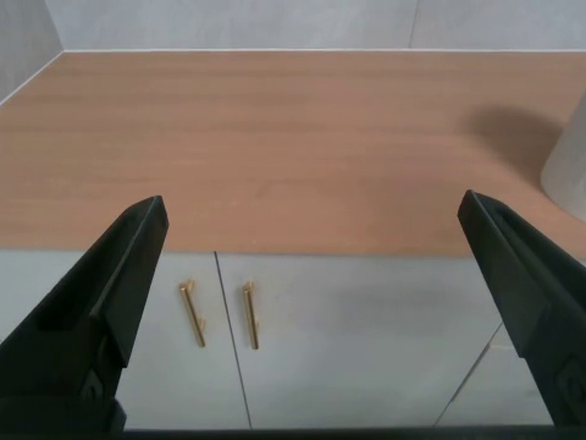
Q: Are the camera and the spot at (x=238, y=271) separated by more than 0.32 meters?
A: Yes
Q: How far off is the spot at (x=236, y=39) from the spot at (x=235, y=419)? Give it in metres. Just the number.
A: 0.94
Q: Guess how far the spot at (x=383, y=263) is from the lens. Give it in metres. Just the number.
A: 0.46
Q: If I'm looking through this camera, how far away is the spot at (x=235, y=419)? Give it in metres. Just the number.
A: 1.02
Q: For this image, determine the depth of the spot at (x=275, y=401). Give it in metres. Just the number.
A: 0.88
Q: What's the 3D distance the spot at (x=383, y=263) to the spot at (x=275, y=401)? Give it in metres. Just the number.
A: 0.56
